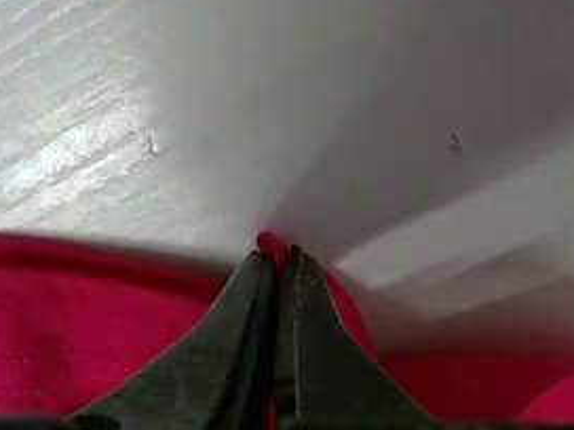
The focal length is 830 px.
How far into the scene is the surface at 351,53, counting from the camera? 12.7 centimetres.
How far into the scene is the surface at 195,169, counting from the camera? 14.0 centimetres.
How far into the scene is the surface at 454,226, counting from the camera? 14.7 centimetres.
How far into the scene is the surface at 260,49, counting from the camera? 12.6 centimetres.
How far into the scene is the surface at 51,64, counting from the camera? 12.8 centimetres.
How far into the scene is the surface at 216,220, counting from the camera? 14.6 centimetres.
From this vantage point, how far off is the surface at 169,405? 8.2 centimetres.
Calculate the distance from the surface at 51,64 to the surface at 454,226. 7.4 centimetres.
